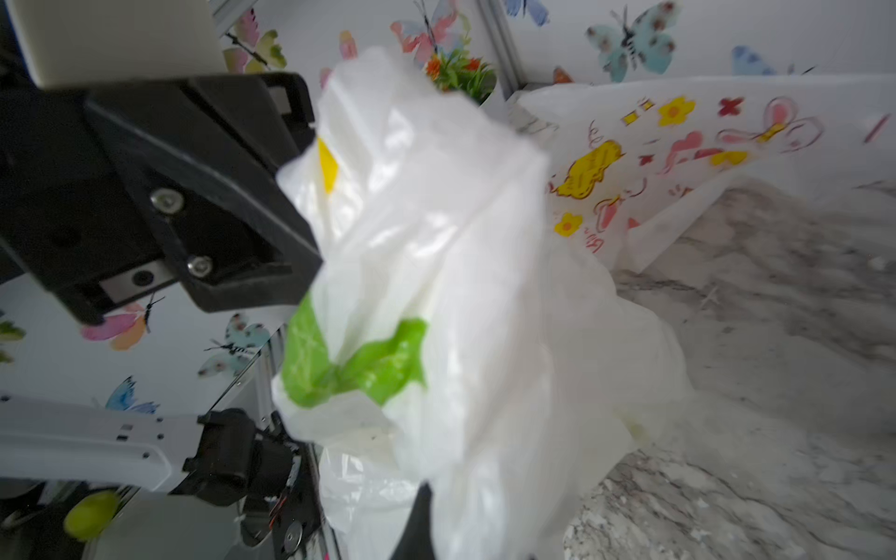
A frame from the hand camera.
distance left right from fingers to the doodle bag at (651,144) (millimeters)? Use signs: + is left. -223
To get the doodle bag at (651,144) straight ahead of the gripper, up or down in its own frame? up
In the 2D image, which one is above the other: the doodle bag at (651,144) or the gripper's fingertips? the doodle bag at (651,144)
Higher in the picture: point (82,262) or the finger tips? point (82,262)
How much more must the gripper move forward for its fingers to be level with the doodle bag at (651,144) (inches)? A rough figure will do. 12
